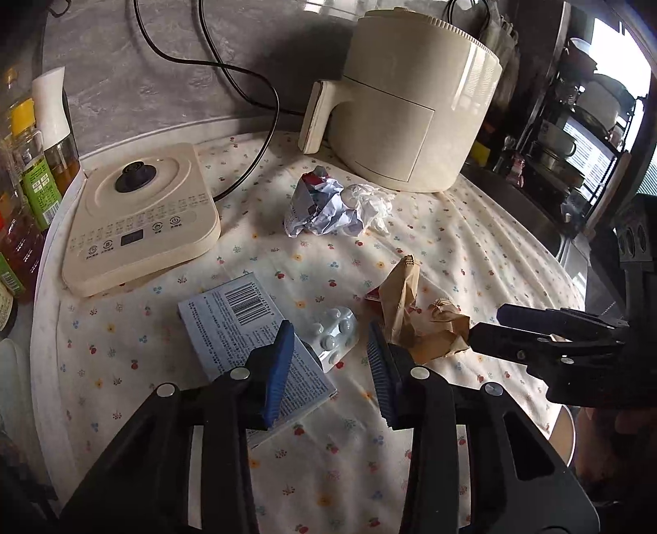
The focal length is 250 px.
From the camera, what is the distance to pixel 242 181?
0.28 m

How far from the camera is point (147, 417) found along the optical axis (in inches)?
1.90

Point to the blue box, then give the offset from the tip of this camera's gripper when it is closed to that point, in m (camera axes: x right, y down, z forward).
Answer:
(246, 328), offset (-0.051, 0.007, 0.019)

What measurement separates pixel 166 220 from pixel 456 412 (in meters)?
0.24

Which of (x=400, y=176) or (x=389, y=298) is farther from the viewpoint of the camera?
(x=400, y=176)

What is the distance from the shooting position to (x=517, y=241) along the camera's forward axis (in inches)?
13.05

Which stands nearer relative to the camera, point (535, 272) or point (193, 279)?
point (193, 279)

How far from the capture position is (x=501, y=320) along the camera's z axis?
17.0 centimetres

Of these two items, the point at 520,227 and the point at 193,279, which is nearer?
the point at 193,279

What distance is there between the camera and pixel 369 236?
26.6 cm

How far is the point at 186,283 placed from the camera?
17.8 cm

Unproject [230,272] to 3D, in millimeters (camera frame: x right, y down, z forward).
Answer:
(-80, 7, 199)

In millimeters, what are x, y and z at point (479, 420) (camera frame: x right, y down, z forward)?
(46, 48, 55)

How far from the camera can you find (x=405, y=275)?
0.582 ft

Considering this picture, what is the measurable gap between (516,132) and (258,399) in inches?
36.29

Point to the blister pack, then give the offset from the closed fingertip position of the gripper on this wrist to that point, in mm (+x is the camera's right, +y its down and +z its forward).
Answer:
(335, 335), offset (5, 13, 31)

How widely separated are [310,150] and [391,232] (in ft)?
0.53

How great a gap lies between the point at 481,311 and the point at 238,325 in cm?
22.8

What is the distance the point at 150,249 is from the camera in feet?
0.56
